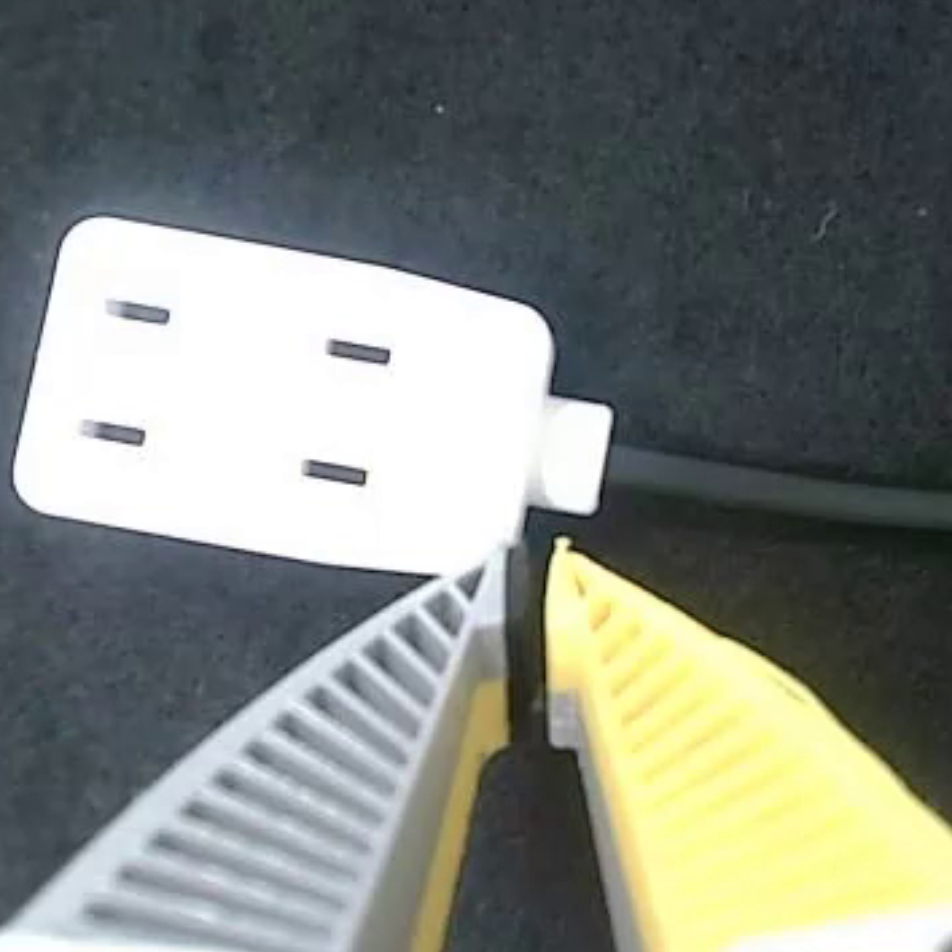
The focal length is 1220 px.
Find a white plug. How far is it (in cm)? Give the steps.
Position in the image: (243, 396)
Edge pixels: (35, 357), (604, 461)
Size in the image = sqrt((604 - 35)^2 + (461 - 357)^2) = 578 px
True size ≈ 6.0 cm
Depth = focal length * true size / size in the image = 1220 * 6.0 / 578 = 12.7 cm
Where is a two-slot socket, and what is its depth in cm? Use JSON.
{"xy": [130, 310], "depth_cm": 12.7}
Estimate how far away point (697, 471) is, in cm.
13.4
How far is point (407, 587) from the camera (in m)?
0.134
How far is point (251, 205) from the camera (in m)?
0.137
